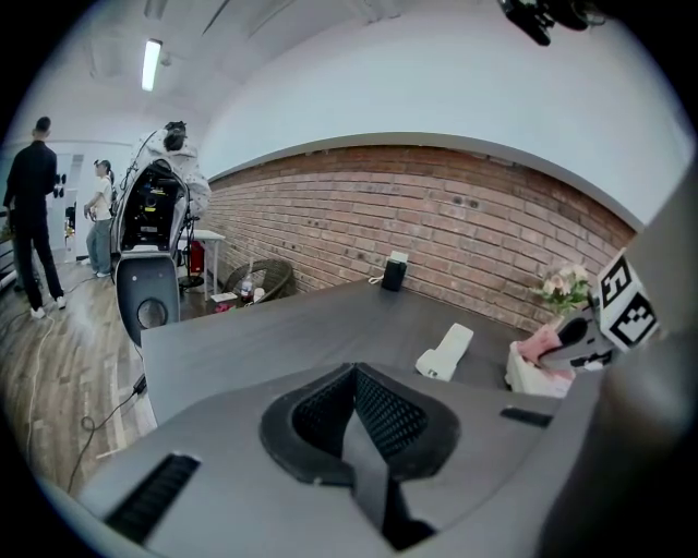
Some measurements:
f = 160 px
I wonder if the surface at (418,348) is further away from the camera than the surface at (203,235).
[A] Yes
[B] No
[B] No
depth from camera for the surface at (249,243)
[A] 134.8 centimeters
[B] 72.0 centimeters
[A] 134.8 centimeters
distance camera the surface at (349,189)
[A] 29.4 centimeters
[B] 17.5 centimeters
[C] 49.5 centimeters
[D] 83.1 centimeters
[D] 83.1 centimeters
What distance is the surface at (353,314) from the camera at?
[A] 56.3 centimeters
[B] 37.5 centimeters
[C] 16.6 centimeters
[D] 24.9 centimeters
[B] 37.5 centimeters
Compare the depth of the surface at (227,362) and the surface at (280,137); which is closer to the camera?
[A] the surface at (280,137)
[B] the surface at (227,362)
[B] the surface at (227,362)
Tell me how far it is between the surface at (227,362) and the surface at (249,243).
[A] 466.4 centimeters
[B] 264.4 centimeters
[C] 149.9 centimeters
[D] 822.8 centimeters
[C] 149.9 centimeters
